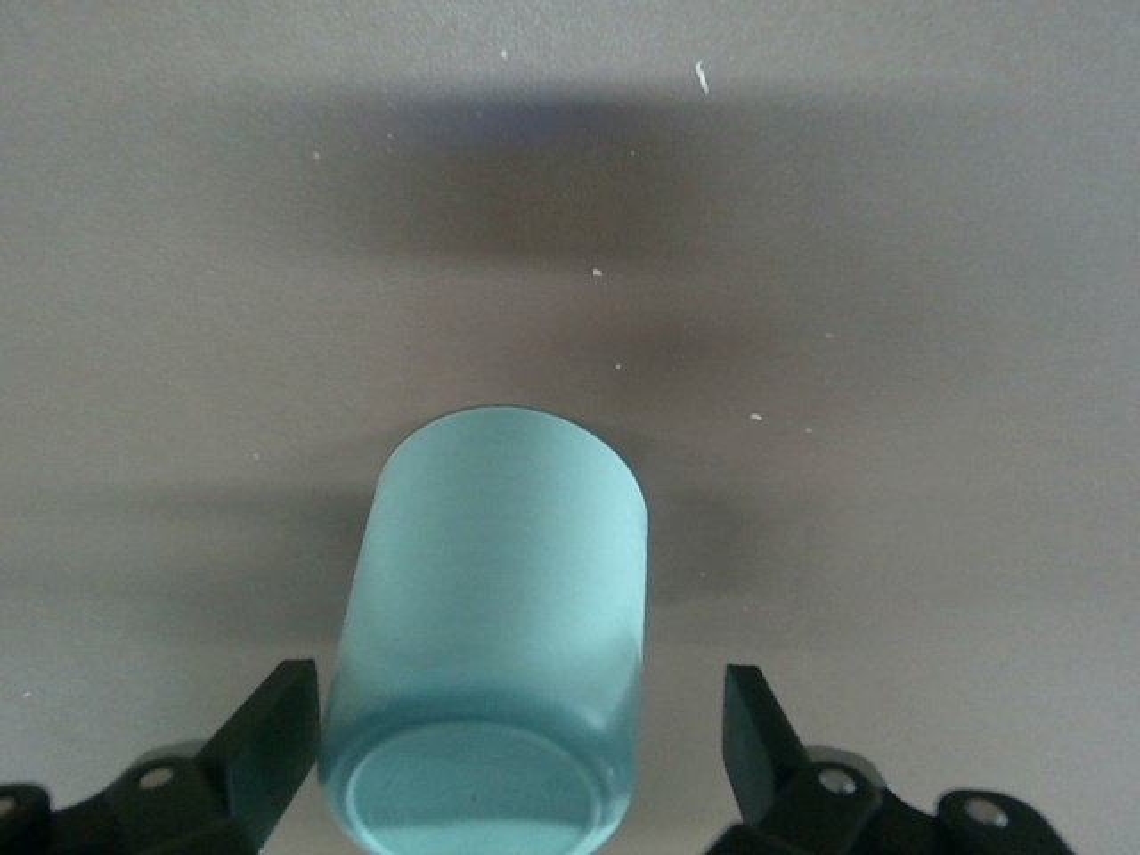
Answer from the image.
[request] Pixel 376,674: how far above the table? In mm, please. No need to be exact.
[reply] 73
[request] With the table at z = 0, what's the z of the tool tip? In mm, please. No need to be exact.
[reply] 37
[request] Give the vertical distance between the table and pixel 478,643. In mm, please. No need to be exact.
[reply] 71
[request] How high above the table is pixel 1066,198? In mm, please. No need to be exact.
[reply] 0
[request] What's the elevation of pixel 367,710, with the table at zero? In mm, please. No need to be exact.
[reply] 78
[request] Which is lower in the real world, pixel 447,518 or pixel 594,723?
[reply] pixel 447,518
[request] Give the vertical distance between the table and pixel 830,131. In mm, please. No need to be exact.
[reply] 0
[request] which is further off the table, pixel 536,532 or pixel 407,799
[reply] pixel 407,799
